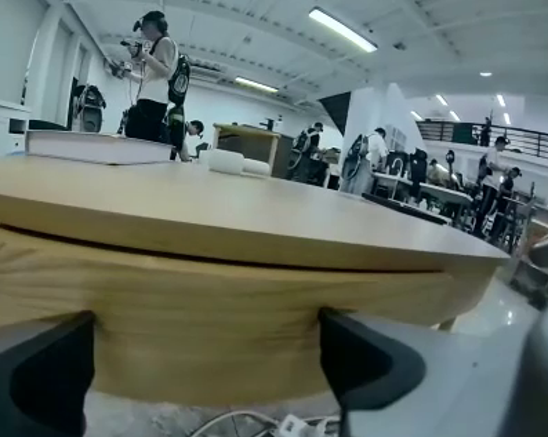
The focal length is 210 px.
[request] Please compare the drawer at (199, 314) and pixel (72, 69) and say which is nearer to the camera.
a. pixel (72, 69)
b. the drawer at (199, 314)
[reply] b
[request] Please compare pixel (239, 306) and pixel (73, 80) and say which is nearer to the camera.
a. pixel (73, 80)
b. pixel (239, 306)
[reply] b
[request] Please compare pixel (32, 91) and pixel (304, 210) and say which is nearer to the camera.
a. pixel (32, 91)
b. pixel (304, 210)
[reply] b
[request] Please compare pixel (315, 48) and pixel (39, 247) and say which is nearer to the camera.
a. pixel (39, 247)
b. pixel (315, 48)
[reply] a
